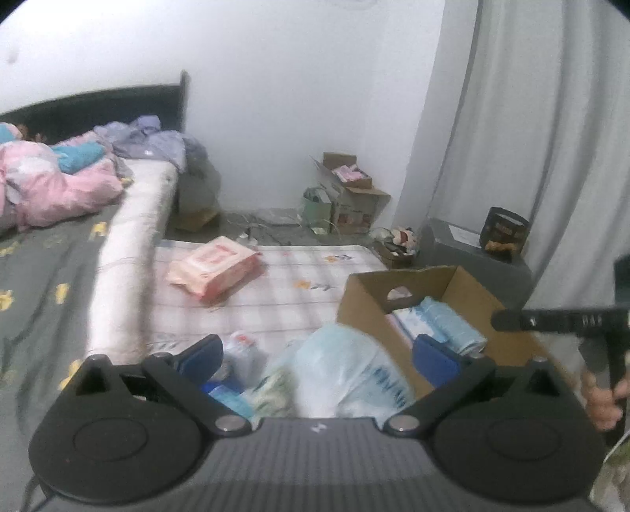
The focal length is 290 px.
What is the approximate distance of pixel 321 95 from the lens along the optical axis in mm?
1722

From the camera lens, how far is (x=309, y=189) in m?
1.99

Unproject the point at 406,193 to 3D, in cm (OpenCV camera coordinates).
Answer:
(52.7, -48.0, 172.5)

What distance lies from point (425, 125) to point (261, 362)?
5.305 ft

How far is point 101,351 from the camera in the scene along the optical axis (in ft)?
1.01

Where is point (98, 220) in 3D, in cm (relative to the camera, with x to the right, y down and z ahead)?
(-59.0, -13.7, 61.2)

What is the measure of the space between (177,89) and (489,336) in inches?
74.74

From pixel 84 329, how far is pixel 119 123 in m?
1.57

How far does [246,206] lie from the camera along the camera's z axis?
2006 mm

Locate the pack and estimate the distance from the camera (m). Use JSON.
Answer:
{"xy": [215, 270], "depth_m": 0.541}

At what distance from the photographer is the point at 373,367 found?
1.112ft

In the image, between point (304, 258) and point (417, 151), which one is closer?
point (304, 258)

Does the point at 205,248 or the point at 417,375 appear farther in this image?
the point at 205,248

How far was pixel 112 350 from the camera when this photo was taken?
31.7 centimetres

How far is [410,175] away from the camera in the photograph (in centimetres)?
166.1

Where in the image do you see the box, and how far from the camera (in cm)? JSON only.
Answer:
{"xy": [457, 284], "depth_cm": 62.2}

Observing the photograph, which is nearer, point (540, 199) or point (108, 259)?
point (108, 259)

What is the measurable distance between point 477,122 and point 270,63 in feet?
4.28

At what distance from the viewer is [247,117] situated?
1.66 metres
